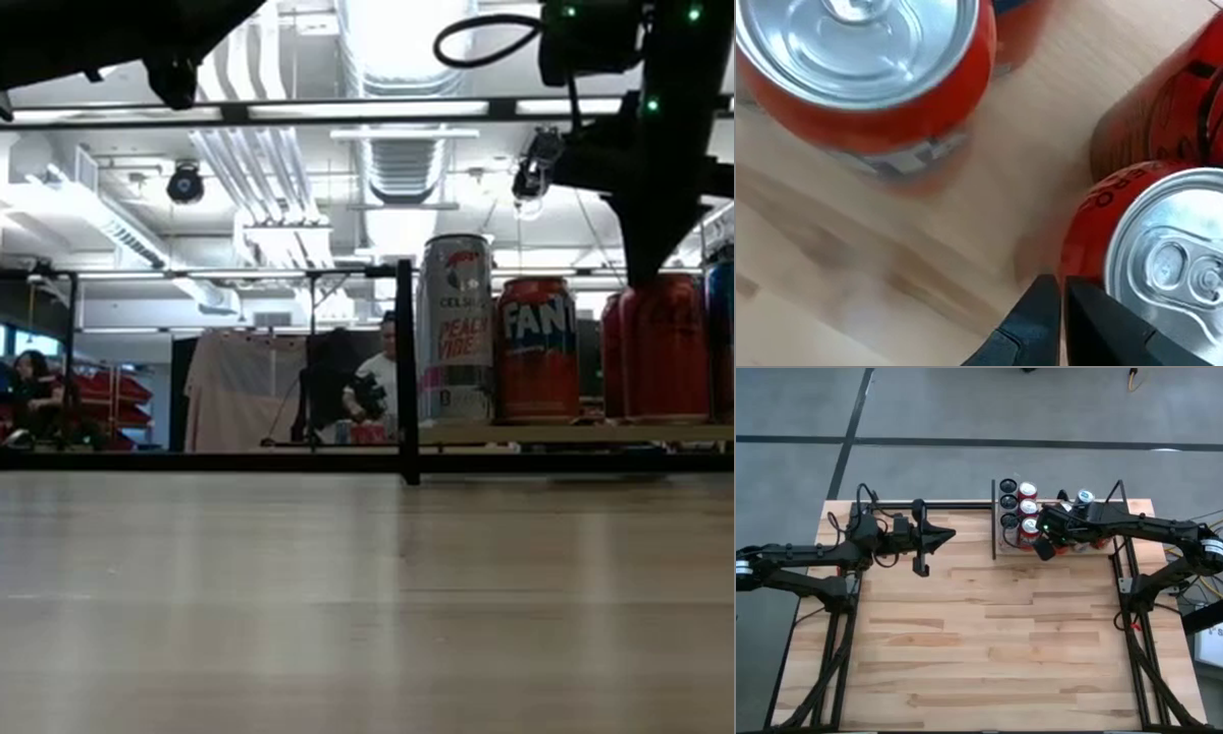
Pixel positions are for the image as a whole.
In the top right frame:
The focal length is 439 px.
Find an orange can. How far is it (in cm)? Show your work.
Location: (856, 52)
Opposite edges: (747, 80), (989, 80)
Span in the image = 989 − 747 = 242 px
Real span ≈ 5.3 cm
Depth = focal length × real span ÷ span in the image = 439 × 5.3 ÷ 242 = 9.6 cm
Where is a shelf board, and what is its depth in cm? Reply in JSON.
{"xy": [802, 254], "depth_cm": 24.3}
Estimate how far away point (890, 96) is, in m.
0.09
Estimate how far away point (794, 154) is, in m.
0.25
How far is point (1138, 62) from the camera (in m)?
0.23
